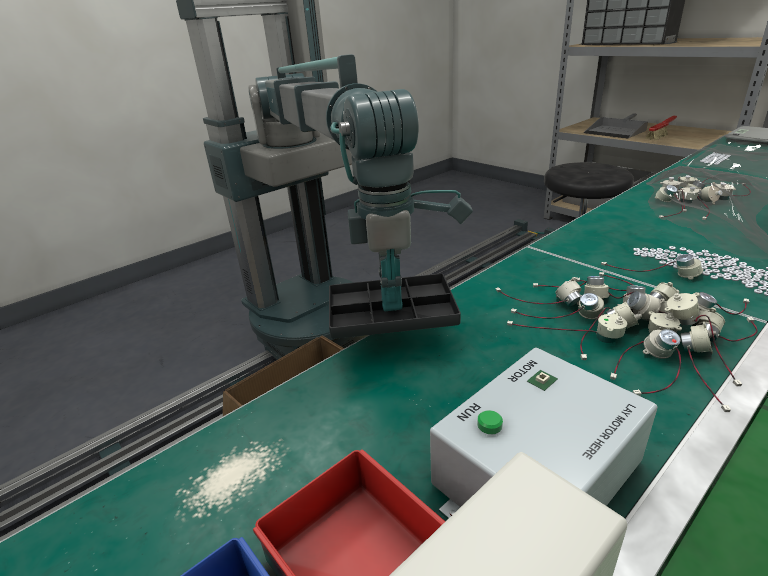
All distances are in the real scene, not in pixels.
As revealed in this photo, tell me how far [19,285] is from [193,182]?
93.9 cm

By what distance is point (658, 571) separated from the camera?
1.277ft

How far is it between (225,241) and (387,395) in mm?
2462

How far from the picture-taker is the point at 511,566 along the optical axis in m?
0.172

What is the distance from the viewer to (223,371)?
6.074ft

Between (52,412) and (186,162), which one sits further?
(186,162)

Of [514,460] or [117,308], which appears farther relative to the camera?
[117,308]

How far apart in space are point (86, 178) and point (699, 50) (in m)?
2.803

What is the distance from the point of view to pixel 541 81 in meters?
3.136

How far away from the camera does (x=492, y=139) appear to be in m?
3.585

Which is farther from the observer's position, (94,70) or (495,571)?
(94,70)

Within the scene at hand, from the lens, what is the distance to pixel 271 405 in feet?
1.920

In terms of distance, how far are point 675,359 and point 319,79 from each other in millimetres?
1308

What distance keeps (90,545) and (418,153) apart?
350.4 centimetres

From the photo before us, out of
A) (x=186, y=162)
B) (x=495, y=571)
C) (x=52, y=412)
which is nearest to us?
(x=495, y=571)

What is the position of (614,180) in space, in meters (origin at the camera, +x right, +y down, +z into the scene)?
(0.860, -0.401, 1.797)

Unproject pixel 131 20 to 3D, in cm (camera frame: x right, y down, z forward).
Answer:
(-113.9, -120.7, 217.4)

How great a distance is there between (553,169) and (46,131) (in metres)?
2.176

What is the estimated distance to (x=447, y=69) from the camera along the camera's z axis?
357.8 centimetres

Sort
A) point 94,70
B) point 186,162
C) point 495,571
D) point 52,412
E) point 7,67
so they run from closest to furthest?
point 495,571
point 52,412
point 7,67
point 94,70
point 186,162

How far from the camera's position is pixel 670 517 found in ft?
1.404

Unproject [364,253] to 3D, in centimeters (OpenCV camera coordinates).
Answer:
(-10.9, -19.2, 268.7)

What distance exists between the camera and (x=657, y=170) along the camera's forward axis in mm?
2813
